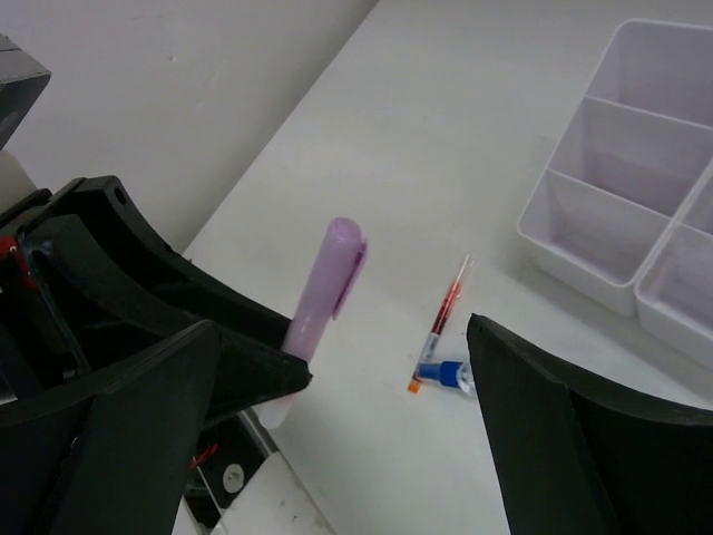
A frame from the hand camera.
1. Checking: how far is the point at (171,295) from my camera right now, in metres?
0.196 metres
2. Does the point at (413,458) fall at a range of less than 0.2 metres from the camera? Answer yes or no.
no
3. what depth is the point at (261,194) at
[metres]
0.655 metres
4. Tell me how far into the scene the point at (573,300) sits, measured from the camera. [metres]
0.367 metres
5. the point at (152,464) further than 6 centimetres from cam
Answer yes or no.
yes
